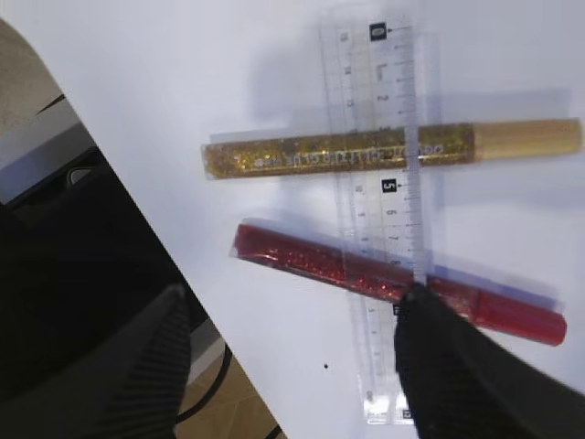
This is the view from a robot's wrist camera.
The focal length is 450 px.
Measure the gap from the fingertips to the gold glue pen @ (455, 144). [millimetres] Approx. 76mm
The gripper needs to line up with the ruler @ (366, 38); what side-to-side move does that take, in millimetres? Right 25mm
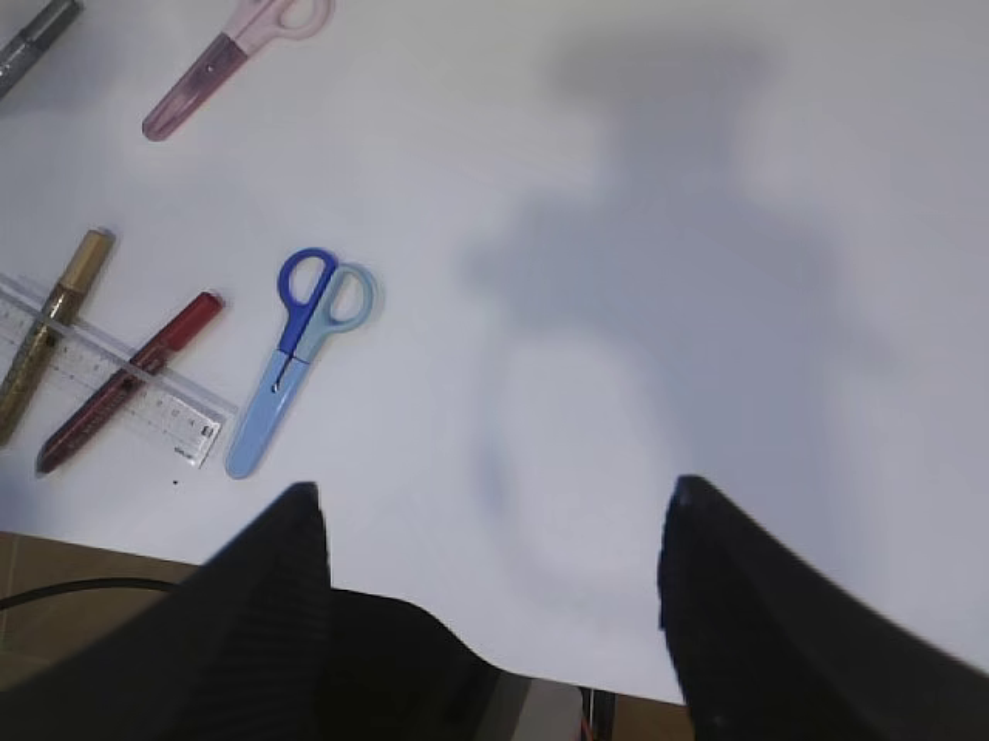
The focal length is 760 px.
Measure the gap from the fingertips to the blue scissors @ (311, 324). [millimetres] Approx. 278mm
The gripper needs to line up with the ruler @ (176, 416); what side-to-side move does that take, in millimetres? Left 158mm
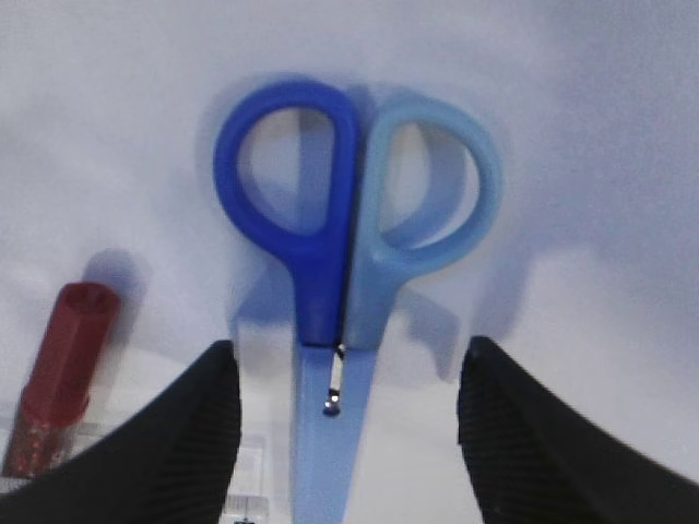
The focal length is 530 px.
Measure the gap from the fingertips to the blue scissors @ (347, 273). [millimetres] Approx. 22mm
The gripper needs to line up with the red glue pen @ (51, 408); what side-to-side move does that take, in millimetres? Left 64mm
